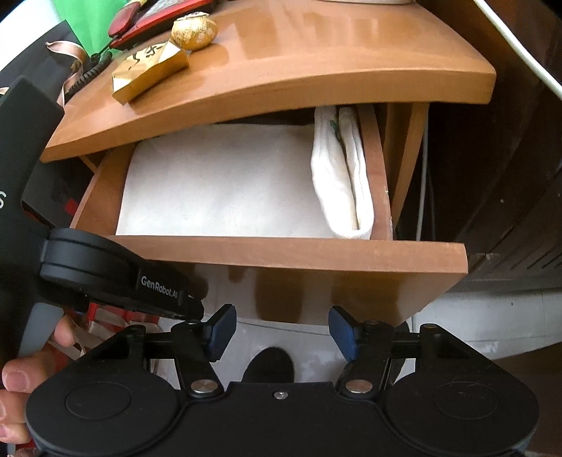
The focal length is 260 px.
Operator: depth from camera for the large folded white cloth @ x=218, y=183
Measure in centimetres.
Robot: The large folded white cloth @ x=218, y=183 sits about 29.0 cm away.
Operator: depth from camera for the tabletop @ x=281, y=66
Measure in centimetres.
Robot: The tabletop @ x=281, y=66 sits about 13.2 cm away.
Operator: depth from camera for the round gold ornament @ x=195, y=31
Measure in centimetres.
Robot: The round gold ornament @ x=195, y=31 sits about 14.9 cm away.
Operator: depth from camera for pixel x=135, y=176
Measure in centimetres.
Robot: Pixel x=135, y=176 sits about 30.2 cm away.
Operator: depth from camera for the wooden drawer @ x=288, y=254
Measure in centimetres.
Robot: The wooden drawer @ x=288, y=254 sits about 10.8 cm away.
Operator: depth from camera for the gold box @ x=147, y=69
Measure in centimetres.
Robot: The gold box @ x=147, y=69 sits about 12.8 cm away.
